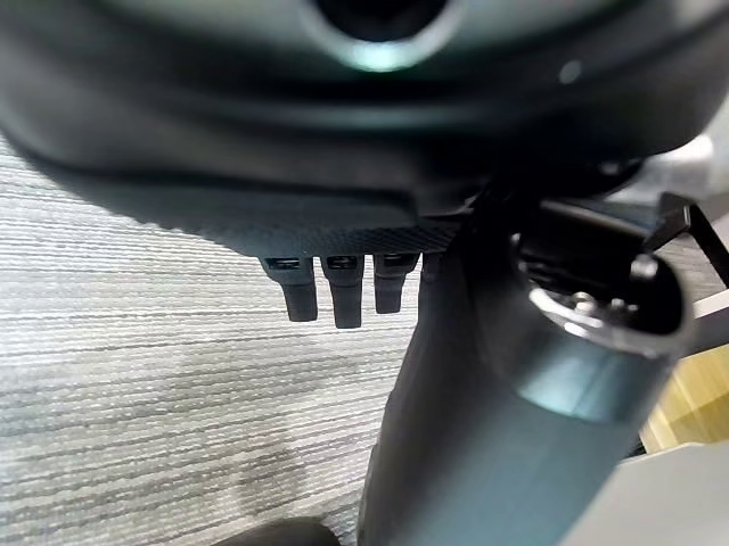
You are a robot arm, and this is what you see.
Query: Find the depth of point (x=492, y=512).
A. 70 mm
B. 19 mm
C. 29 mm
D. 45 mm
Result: A
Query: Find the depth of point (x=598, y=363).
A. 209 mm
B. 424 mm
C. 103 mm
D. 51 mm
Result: D
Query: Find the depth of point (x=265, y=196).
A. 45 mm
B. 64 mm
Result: B
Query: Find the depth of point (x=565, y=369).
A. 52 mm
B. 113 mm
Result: A
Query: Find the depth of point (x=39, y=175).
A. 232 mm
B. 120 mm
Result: A
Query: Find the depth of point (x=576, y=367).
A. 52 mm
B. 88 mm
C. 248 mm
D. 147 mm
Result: A
